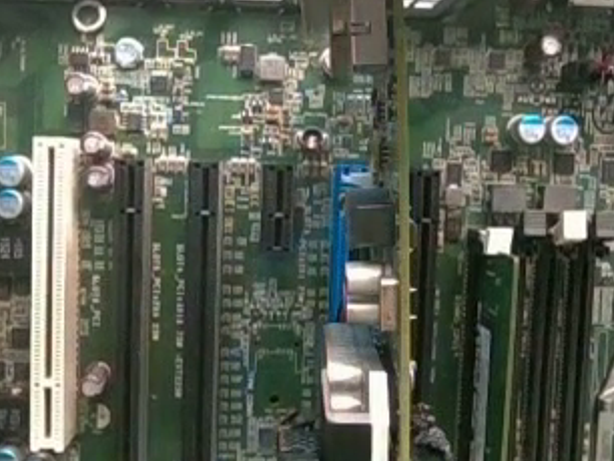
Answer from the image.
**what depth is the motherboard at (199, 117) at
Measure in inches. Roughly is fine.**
~9 inches

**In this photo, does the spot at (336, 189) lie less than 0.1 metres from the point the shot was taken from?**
no

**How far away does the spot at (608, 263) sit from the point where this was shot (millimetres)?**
~234 millimetres

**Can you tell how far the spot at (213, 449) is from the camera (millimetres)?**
~231 millimetres

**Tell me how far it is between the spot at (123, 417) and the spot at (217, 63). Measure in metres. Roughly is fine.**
~0.11 metres

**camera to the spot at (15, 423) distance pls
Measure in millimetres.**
~226 millimetres

